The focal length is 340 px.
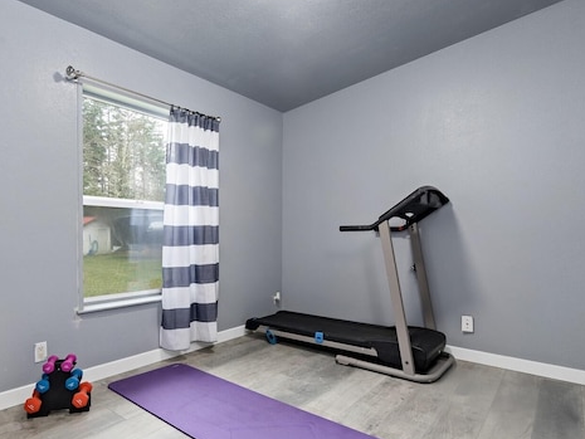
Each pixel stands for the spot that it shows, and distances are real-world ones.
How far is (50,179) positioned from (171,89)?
129 cm

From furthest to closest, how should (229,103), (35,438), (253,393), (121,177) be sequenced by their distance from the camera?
(229,103), (121,177), (253,393), (35,438)

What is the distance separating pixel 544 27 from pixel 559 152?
35.2 inches

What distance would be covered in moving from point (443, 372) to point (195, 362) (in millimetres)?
1863

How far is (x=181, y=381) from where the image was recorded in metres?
2.27

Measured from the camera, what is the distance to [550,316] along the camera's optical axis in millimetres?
2608

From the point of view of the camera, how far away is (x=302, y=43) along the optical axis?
2.76 m

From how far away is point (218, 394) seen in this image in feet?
6.96

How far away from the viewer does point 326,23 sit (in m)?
2.53

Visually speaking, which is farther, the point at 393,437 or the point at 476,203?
the point at 476,203

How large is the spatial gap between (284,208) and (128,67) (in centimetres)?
216

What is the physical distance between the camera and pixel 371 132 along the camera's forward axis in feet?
11.3

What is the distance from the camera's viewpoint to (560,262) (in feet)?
8.52

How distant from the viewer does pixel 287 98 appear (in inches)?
149

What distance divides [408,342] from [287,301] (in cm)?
173

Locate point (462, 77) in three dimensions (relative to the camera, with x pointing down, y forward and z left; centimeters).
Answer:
(-113, 302, -133)

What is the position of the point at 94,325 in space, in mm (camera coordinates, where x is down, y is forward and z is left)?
(763, 2274, 1429)

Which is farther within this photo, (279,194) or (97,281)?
(279,194)

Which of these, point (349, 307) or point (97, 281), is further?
point (349, 307)

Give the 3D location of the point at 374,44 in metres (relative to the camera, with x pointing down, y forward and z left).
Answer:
(-1.37, 2.88, -0.62)

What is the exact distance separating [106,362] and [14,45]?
2.19 metres

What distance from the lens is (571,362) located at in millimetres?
2535

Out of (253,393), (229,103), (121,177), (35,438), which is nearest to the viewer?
(35,438)
